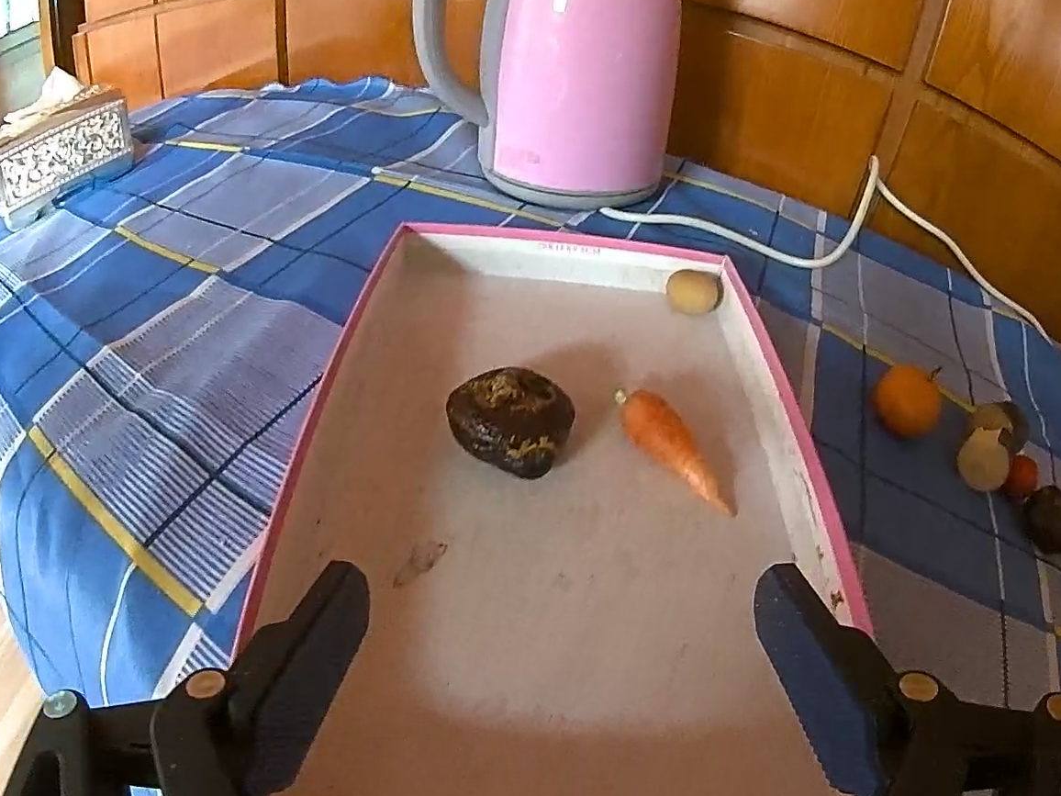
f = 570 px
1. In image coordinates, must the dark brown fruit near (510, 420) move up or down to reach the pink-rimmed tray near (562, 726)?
down
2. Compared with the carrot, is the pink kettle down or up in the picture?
up
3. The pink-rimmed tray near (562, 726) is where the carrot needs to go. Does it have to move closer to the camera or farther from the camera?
closer
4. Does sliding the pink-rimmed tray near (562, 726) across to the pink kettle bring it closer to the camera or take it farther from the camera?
farther
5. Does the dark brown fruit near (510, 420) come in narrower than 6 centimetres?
yes
